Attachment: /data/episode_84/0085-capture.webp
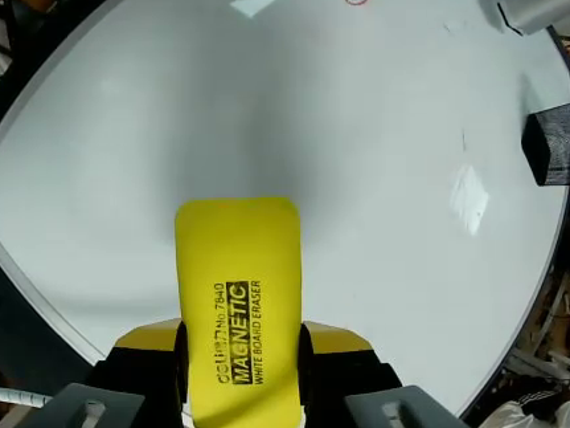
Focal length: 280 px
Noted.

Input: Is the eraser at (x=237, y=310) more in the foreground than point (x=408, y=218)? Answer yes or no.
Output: yes
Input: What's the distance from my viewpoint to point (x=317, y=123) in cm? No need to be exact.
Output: 19 cm or so.
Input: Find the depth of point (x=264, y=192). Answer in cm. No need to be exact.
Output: I'd estimate 18 cm.
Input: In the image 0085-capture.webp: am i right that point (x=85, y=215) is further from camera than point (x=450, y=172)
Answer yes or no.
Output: no
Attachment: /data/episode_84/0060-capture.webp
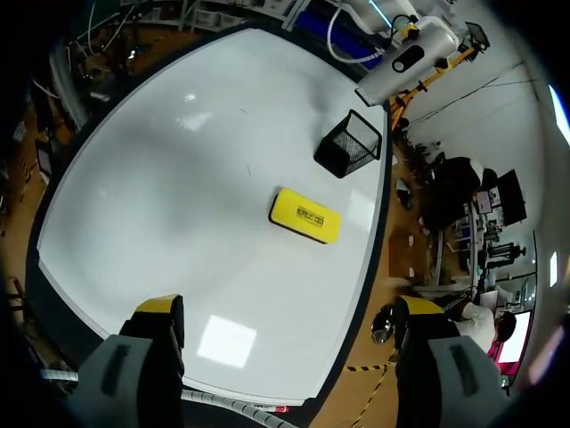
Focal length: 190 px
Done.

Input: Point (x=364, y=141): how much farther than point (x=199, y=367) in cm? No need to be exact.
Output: Just about 13 cm.
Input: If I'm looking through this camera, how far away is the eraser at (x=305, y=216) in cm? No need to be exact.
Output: It's 27 cm away.
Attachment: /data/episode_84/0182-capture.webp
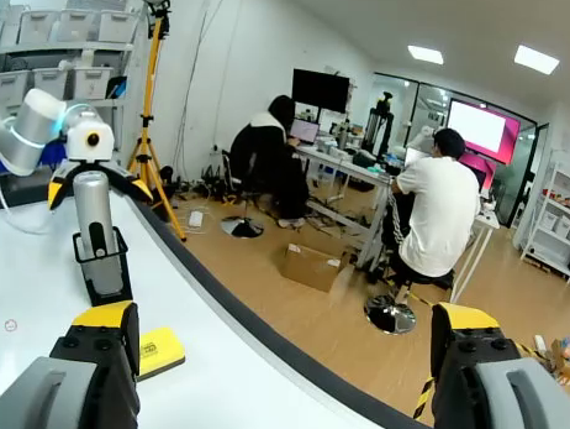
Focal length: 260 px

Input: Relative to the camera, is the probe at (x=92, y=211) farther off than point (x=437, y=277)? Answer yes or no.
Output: no
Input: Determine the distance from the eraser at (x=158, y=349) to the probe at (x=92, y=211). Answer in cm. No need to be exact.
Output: Around 18 cm, point to point.
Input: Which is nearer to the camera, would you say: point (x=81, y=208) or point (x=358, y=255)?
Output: Point (x=81, y=208), by the look of it.
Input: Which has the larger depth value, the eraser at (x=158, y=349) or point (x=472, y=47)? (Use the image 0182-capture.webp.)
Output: Point (x=472, y=47) is more distant.
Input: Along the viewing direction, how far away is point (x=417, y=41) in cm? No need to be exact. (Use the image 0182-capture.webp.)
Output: Depth: 316 cm.
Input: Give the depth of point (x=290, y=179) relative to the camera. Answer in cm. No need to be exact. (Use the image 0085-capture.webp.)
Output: It's roughly 18 cm from the lens.
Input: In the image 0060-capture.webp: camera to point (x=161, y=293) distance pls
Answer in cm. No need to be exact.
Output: I'd say 19 cm.
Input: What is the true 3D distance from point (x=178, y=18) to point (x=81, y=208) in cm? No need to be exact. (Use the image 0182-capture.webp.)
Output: Looks like 277 cm.
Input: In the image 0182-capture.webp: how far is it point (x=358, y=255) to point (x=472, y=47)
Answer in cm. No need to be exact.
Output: Approximately 355 cm.
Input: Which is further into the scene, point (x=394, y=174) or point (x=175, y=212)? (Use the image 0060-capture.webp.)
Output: Point (x=394, y=174) is more distant.
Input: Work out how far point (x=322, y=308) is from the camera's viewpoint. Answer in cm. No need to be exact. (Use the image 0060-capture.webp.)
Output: Around 28 cm.
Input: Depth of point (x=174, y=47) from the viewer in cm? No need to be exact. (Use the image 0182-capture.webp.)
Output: The depth is 210 cm.
